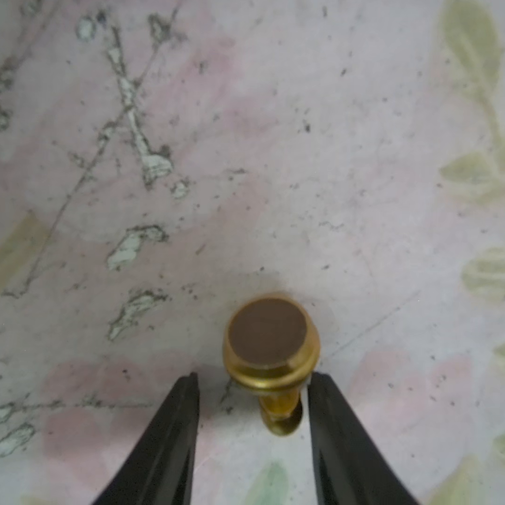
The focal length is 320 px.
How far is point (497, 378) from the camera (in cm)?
10.9
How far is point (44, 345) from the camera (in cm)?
9.2
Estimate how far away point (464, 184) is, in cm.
9.1
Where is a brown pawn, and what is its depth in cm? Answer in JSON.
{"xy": [271, 343], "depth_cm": 8.1}
